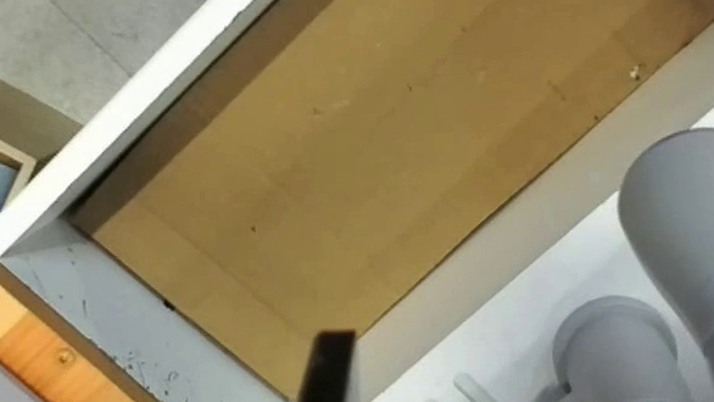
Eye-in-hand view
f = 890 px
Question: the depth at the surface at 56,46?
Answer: 0.894 m

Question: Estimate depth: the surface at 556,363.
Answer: 0.343 m

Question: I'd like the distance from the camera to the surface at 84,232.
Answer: 0.439 m

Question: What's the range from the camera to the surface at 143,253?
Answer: 0.442 m

